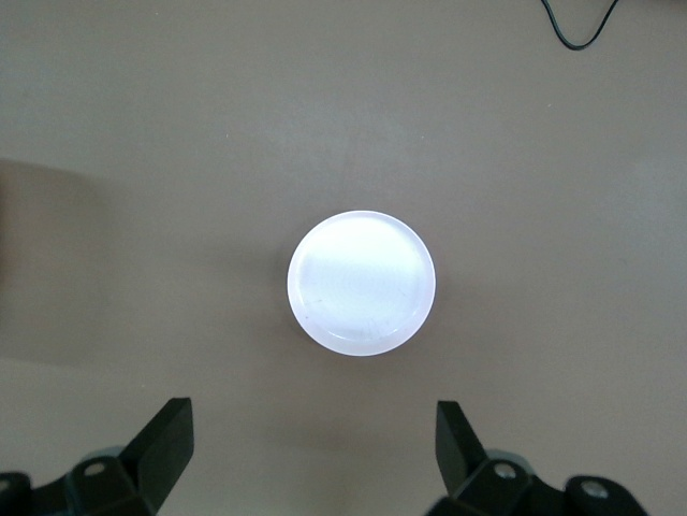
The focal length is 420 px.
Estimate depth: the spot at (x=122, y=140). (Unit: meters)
approximately 0.507m
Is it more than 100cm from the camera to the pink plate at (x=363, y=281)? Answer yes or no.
no
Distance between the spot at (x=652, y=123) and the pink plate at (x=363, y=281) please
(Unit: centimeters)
approximately 40.5cm
